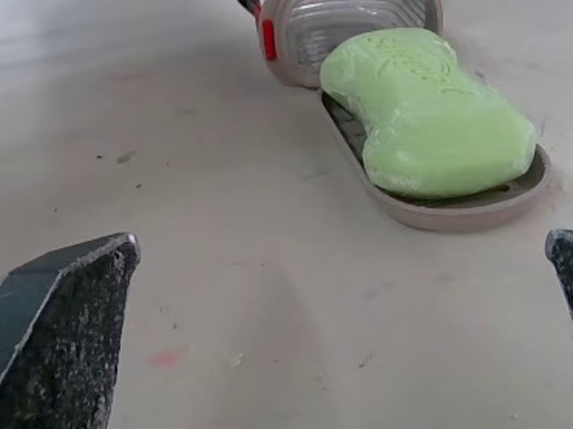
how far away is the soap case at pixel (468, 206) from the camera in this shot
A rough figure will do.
Its depth is about 17 centimetres.

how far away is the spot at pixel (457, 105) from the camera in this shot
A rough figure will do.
Its depth is about 17 centimetres.

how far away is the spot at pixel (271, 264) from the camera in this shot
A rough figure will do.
Its depth is about 16 centimetres.

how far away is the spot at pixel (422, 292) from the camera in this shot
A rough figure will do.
Its depth is about 15 centimetres.

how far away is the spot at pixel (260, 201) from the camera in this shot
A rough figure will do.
Its depth is about 19 centimetres.

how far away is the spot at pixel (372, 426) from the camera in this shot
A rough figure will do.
Its depth is about 12 centimetres.

